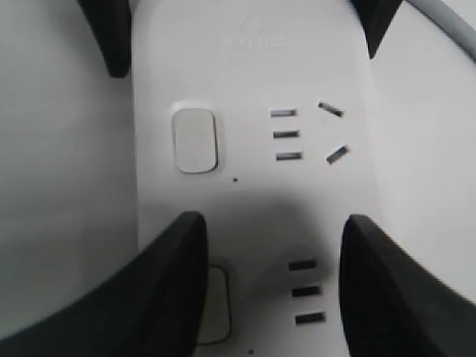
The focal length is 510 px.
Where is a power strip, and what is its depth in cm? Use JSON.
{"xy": [253, 84], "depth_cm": 14.2}
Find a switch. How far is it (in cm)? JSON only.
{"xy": [193, 123], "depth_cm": 13.6}
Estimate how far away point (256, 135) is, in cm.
13.9
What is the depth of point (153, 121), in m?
0.135
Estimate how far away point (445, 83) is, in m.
0.188
